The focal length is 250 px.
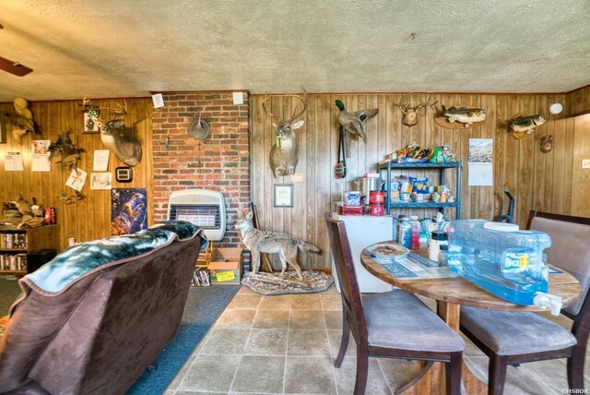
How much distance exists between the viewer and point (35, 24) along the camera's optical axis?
6.24 feet

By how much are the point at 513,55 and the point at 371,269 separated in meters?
2.58

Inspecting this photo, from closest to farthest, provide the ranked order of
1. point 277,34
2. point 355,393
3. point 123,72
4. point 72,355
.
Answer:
point 72,355
point 355,393
point 277,34
point 123,72

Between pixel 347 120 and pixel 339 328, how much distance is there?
2256 millimetres

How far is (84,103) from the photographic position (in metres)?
3.07

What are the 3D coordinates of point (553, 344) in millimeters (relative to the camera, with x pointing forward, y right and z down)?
(1137, 1185, 674)

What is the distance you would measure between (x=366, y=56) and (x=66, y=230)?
179 inches

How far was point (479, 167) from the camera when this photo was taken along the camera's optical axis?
10.8 feet

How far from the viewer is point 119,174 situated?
3.51m

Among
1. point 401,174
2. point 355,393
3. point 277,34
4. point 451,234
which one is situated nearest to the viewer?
point 355,393

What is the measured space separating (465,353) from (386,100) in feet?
9.31

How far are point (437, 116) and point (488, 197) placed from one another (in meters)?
1.28

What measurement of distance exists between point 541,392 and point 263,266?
106 inches

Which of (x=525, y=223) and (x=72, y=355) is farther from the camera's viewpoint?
(x=525, y=223)

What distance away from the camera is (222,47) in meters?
2.20

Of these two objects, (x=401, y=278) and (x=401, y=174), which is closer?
(x=401, y=278)

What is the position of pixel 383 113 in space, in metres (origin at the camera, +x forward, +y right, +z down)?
(3.30, 1.17, -1.11)

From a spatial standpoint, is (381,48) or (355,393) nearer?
(355,393)

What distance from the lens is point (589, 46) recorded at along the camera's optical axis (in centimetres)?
215

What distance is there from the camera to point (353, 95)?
3.27m

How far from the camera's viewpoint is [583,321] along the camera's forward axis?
1.16 metres

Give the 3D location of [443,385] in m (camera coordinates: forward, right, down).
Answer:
(1.25, 0.75, 0.94)

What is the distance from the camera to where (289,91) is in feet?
10.6
